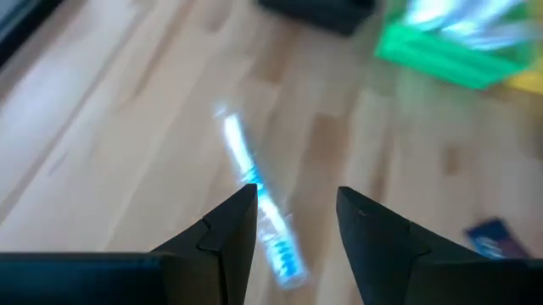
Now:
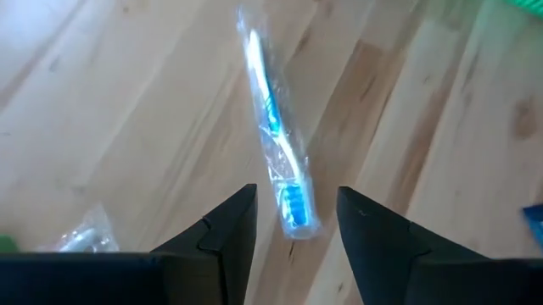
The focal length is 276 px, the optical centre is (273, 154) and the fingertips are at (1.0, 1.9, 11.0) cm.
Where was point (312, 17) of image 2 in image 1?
[275, 100]
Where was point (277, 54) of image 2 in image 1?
[252, 132]
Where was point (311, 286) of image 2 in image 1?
out of view
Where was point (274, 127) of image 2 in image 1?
[259, 191]
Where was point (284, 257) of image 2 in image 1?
out of view
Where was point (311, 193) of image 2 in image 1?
[298, 245]
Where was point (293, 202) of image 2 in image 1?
[283, 255]
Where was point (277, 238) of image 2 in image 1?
[272, 291]
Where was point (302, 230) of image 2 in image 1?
[293, 280]
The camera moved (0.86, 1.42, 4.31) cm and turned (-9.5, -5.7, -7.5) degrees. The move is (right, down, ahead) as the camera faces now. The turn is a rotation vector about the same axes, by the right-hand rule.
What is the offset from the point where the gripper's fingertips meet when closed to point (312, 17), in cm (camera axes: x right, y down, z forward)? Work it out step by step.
In image 1: (275, 100)
Lens distortion: small
With the camera's turn undone = (275, 100) rotated by (9.5, 5.7, 7.5) degrees = (314, 53)
Parallax in y = 53 − 17 = 36 px
Pixels from centre = 53 − 154 = -101 px
Depth = (focal length × move down − pixels from centre × move ahead) ÷ parallax = (276 × 1.42 − (-101) × 4.31) ÷ 36 = (391.92 − (-435.31)) ÷ 36 = 827.23 ÷ 36 = 23.0 cm
Right of the camera ≈ 3.3 cm
Down from the camera ≈ -11.6 cm
From the fingertips = (right, down, depth) − fingertips = (3.3, -11.6, 23.0) − (1.0, 1.9, 11.0) = (2.3, -13.5, 12.0) cm
Between the fingers? no
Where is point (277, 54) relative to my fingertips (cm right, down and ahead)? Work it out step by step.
In image 1: (252, 132)
Lens distortion: small
With the camera's turn undone = (252, 132) rotated by (9.5, 5.7, 7.5) degrees = (285, 84)
Parallax in y = 84 − 54 = 30 px
Pixels from centre = 84 − 154 = -70 px
Depth = (focal length × move down − pixels from centre × move ahead) ÷ parallax = (276 × 1.42 − (-70) × 4.31) ÷ 30 = (391.92 − (-301.7)) ÷ 30 = 693.62 ÷ 30 = 23.1 cm
Right of the camera = (x − centre x) × depth ÷ focal length = (277 − 273) × 23.1 ÷ 276 = 0.3 cm
Down from the camera = (y − centre y) × depth ÷ focal length = (54 − 154) × 23.1 ÷ 276 = -8.4 cm
From the fingertips = (right, down, depth) − fingertips = (0.3, -8.4, 23.1) − (1.0, 1.9, 11.0) = (-0.7, -10.3, 12.1) cm
Between the fingers? no
